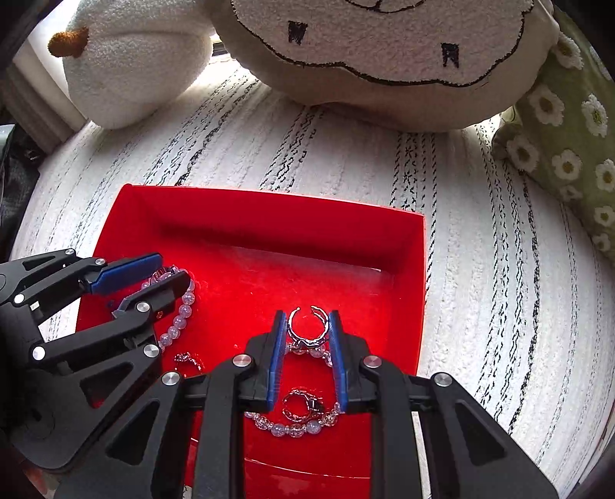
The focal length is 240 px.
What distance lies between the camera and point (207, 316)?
0.153m

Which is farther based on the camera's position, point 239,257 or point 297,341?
point 239,257

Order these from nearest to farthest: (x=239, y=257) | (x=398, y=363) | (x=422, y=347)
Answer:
(x=398, y=363)
(x=422, y=347)
(x=239, y=257)

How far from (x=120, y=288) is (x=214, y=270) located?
0.233 feet

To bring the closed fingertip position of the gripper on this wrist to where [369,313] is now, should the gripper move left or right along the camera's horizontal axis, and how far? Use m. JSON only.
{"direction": "right", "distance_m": 0.041}

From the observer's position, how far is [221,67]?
282 mm

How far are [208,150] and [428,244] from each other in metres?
0.222

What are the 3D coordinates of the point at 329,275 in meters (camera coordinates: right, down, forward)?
(0.016, 0.013, 0.158)

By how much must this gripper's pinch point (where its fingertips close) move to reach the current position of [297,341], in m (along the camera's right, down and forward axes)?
(-0.006, 0.017, 0.010)

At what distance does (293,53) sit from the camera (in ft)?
0.474

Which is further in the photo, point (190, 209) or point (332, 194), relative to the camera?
point (332, 194)

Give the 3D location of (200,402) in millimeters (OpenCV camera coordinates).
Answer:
(-35, 50, 63)

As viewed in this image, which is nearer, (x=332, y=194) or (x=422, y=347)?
(x=422, y=347)

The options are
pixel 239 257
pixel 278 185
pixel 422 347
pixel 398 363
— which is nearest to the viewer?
pixel 398 363

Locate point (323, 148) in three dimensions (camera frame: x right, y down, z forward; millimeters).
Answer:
(16, -97, 198)

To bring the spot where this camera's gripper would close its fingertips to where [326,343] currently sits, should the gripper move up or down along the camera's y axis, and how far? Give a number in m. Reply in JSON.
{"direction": "down", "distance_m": 0.019}

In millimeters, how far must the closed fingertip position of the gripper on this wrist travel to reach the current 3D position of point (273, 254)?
56

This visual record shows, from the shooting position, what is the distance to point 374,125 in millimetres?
207

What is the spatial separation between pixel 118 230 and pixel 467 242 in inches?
10.60

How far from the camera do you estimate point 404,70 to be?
12.8 cm

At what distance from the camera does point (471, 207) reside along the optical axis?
6.73 inches

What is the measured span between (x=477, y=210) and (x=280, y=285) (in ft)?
0.598

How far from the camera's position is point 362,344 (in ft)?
0.288

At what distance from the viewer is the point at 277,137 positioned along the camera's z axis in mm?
207

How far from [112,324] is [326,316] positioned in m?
0.122

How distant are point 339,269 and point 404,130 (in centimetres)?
16.1

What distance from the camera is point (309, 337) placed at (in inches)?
5.69
